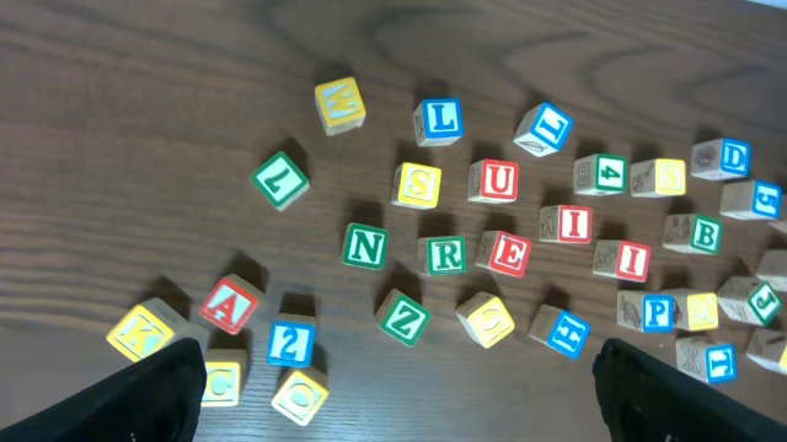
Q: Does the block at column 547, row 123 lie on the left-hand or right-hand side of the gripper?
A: right
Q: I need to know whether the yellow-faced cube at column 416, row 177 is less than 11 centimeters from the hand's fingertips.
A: nope
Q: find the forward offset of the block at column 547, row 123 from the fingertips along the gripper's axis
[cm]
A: approx. 25.1 centimeters
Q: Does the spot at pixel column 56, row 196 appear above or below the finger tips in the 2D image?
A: above
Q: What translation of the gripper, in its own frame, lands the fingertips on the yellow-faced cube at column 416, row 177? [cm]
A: 1.5 centimeters right, then 3.0 centimeters down, then 21.1 centimeters forward
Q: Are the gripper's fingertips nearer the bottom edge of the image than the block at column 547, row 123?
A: yep
